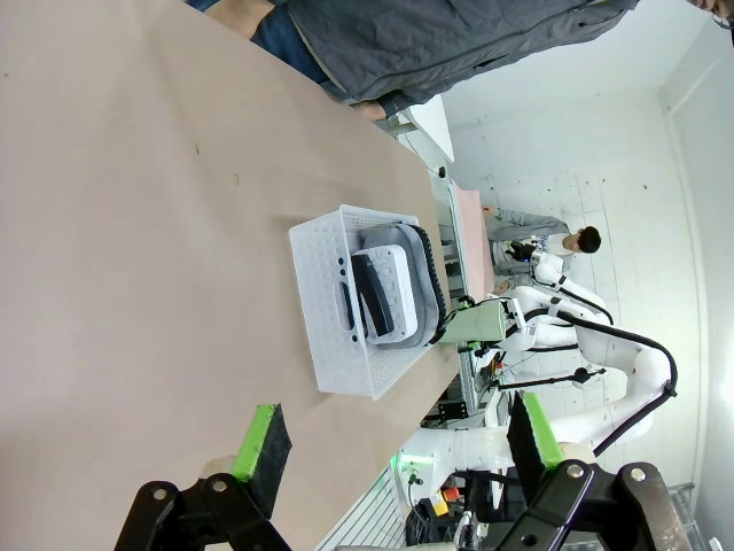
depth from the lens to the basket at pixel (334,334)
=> Its depth is about 0.46 m.
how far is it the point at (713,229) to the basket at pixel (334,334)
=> About 3.45 m.
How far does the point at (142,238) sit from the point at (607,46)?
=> Estimated: 3.14 m.
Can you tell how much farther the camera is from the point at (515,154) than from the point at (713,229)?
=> Roughly 0.95 m.
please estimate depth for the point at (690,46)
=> That's 1.95 m.
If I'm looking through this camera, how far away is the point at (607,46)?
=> Approximately 2.24 m.
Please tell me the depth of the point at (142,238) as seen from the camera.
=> 0.28 m.
